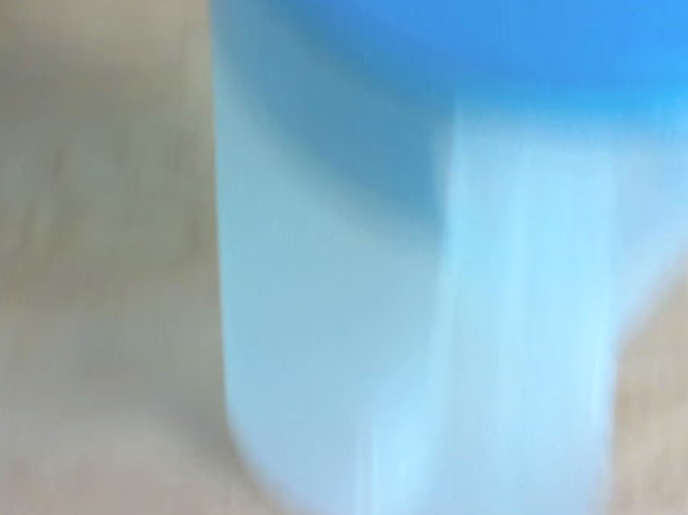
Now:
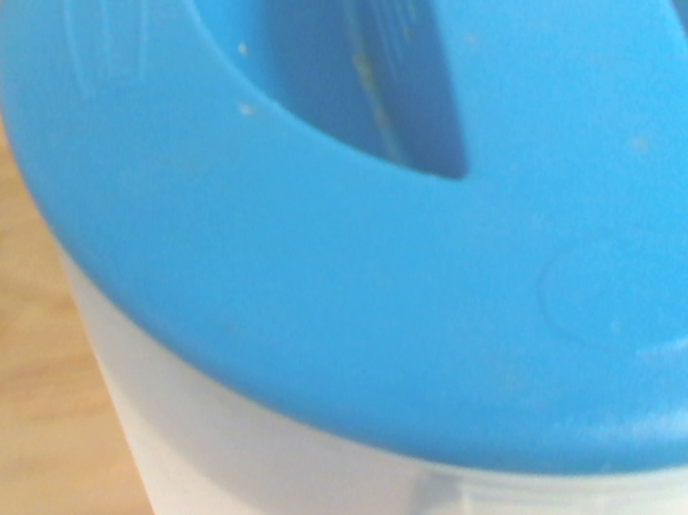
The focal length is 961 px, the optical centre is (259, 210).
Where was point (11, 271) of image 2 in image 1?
[79, 181]
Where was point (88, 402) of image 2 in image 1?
[153, 300]
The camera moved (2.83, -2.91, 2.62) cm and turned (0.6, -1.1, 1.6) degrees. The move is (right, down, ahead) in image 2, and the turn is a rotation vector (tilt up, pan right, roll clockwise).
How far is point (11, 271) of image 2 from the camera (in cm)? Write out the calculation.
Same point in image 1: (79, 181)
Lens distortion: small
With the camera's turn undone = (79, 181) rotated by (-0.6, 1.1, -1.6) degrees = (97, 196)
Disparity in x = 97 - 11 = 86 px
Pixels from centre = 97 - 259 = -162 px
Depth = (focal length * move right - pixels from centre * move ahead) / disparity = (961 * 2.83 - (-162) * 2.62) / 86 = (2719.63 - (-424.44)) / 86 = 3144.07 / 86 = 36.6 cm
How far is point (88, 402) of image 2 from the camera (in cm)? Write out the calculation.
Same point in image 1: (153, 300)
Lens distortion: small
With the camera's turn undone = (153, 300) rotated by (-0.6, 1.1, -1.6) degrees = (174, 313)
Disparity in y = 313 - 402 = -89 px
Pixels from centre = 313 - 210 = 103 px
Depth = (focal length * move down - pixels from centre * move ahead) / disparity = (961 * (-2.91) - 103 * 2.62) / (-89) = (-2796.51 - 269.86) / (-89) = -3066.37 / (-89) = 34.5 cm
